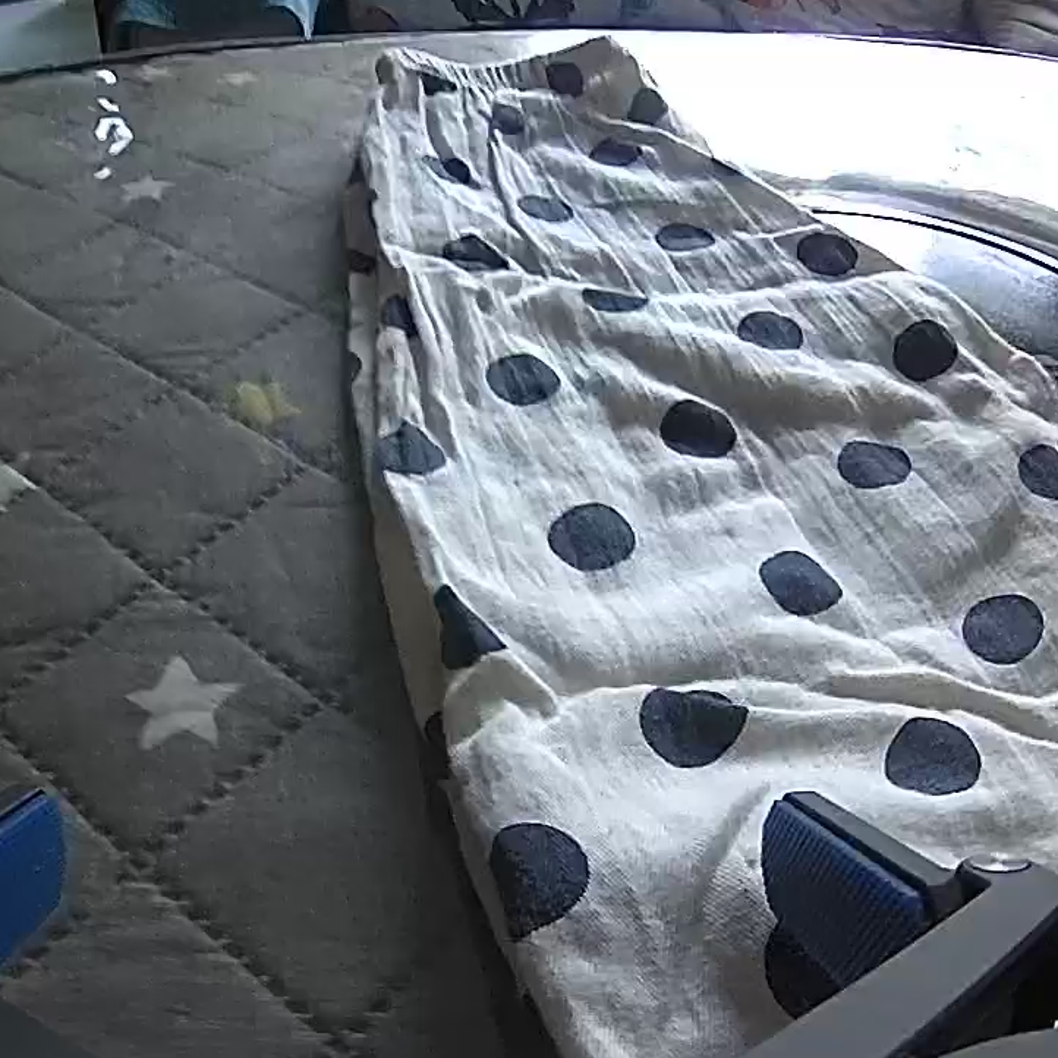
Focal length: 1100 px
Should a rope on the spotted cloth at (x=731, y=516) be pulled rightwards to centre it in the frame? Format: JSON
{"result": "no"}

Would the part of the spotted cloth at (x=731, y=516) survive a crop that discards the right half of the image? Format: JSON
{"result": "no"}

